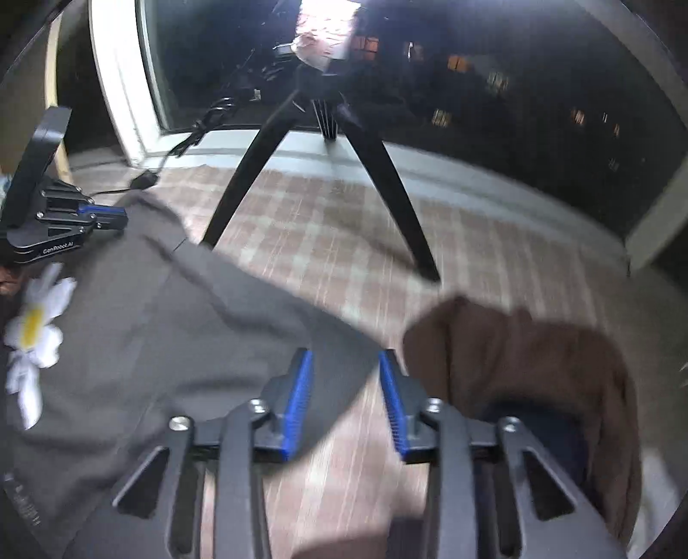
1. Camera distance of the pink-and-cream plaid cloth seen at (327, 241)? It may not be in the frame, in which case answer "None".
about 247 mm
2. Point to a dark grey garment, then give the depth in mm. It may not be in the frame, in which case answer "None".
(172, 327), 188 mm
